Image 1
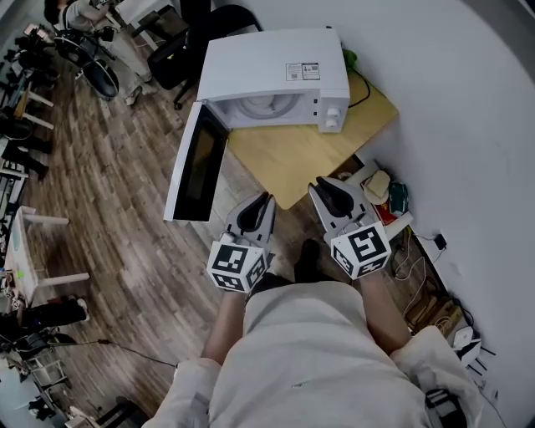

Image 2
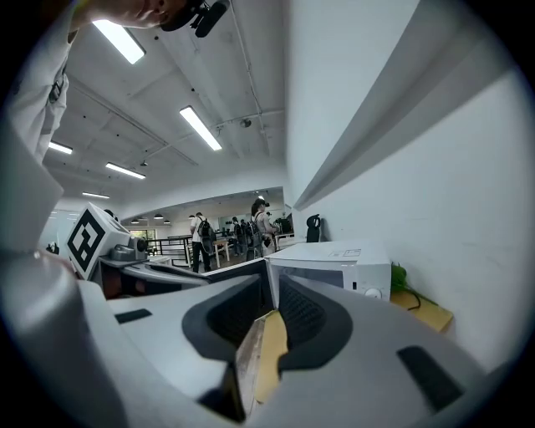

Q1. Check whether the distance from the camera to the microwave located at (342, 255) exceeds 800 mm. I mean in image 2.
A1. No

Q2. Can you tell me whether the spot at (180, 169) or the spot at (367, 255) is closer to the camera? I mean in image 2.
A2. spot at (367, 255)

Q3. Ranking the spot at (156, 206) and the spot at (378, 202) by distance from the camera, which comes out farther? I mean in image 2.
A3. spot at (156, 206)

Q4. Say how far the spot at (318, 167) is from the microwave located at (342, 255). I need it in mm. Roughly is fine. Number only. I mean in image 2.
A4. 812

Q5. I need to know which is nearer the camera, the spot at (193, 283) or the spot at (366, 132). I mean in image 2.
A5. spot at (193, 283)

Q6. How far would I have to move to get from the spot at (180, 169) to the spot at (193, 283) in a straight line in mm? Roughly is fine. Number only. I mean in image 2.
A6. 5005

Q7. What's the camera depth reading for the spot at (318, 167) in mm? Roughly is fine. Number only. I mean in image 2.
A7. 960

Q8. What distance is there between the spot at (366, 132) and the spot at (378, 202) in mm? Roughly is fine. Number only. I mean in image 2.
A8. 365

